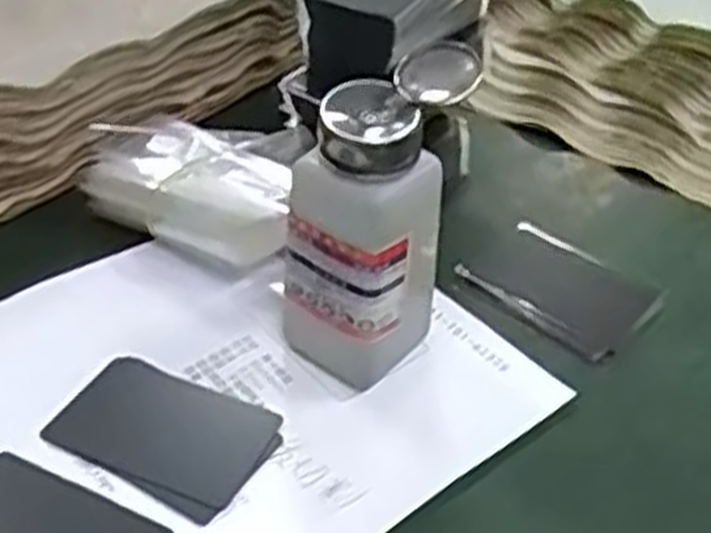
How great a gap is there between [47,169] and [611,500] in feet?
1.097

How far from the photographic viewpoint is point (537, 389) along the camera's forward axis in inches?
17.66

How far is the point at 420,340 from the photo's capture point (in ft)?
1.537

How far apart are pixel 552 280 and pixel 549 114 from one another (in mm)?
154

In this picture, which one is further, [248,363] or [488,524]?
[248,363]

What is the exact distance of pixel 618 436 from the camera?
16.84 inches

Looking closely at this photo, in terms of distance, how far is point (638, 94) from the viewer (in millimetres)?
621

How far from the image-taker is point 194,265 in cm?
49.7

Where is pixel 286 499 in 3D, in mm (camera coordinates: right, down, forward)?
(-28, 94, 400)

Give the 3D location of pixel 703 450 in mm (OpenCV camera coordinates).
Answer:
(150, 79, 425)

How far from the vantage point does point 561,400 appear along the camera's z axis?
1.464 ft

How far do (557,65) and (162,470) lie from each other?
0.389 metres

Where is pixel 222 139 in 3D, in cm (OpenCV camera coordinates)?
(-6.8, -6.6, 51.3)

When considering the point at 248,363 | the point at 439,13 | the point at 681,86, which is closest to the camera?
the point at 248,363

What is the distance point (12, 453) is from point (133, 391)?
56mm

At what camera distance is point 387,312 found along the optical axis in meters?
0.421

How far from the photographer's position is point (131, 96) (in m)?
0.557

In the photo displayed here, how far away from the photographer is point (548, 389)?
1.476 ft

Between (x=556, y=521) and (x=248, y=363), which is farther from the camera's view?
(x=248, y=363)

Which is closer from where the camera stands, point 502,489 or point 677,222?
point 502,489

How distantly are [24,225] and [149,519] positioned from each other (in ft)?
0.716

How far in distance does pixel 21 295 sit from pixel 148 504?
143 millimetres

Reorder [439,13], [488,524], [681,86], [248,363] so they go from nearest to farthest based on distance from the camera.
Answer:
[488,524]
[248,363]
[439,13]
[681,86]
